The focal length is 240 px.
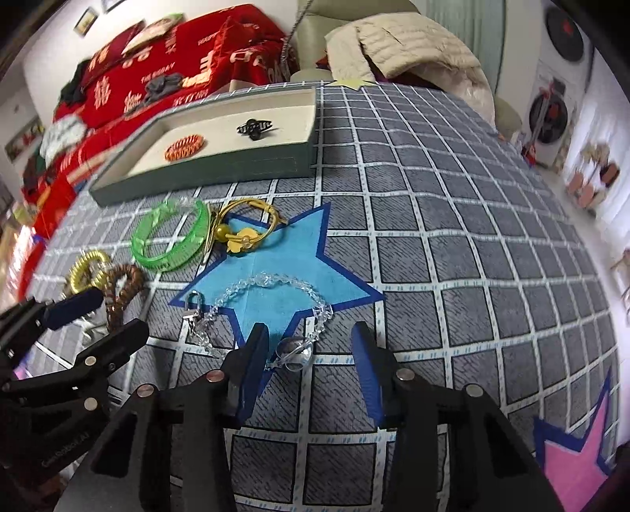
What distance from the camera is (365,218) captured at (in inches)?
6.80

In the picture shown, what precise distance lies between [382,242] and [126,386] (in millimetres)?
201

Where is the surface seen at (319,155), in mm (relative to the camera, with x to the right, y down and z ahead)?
(11, -114, 225)

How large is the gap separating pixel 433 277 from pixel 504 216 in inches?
4.68

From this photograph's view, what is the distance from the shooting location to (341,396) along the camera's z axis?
0.109 m

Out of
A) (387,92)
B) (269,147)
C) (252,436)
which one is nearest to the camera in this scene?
(252,436)

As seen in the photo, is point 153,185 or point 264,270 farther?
point 153,185

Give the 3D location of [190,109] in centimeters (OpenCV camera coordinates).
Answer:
(-19.9, -27.1, 30.9)

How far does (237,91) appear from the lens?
414mm

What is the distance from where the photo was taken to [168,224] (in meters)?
0.191

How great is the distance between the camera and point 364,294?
139mm

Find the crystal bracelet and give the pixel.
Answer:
[276, 292]

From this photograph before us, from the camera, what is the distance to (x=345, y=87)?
1.232ft

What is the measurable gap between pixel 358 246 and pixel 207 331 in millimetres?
110

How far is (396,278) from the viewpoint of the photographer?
144mm

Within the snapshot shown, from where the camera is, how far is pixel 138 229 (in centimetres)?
17.8

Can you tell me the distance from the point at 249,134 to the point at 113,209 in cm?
19.5

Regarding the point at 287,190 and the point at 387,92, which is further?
the point at 387,92
